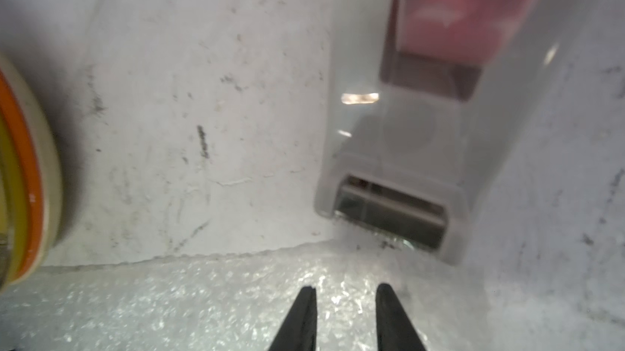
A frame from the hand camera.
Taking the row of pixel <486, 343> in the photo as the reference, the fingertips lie above it.
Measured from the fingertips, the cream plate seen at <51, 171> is 17.6 cm away.
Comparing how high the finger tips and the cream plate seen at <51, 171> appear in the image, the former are lower.
